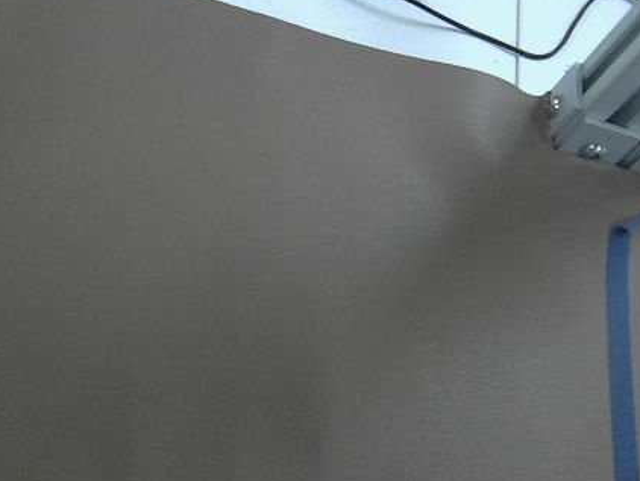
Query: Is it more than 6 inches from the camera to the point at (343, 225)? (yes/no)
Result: yes
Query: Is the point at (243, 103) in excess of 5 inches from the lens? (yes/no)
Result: yes
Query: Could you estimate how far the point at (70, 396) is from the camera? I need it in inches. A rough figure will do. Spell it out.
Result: eight inches
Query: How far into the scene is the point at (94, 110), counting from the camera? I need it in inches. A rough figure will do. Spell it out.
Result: ten inches
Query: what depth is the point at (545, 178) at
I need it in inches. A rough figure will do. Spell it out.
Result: twelve inches
